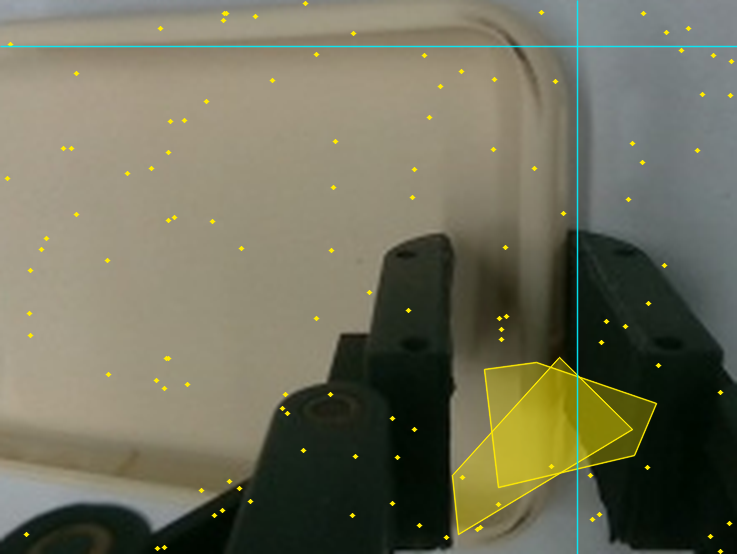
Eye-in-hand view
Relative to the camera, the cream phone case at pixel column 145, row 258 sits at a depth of 6 inches.
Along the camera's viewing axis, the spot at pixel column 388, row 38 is 4 inches out.
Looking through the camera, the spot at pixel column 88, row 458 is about 6 inches away.
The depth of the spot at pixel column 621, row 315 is 3 inches.
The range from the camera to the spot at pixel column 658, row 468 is 3 inches.
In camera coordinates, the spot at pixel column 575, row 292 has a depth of 4 inches.
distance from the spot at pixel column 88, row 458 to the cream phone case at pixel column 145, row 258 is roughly 2 inches
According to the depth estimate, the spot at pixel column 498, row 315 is 4 inches from the camera.
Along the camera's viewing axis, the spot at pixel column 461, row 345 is 4 inches out.
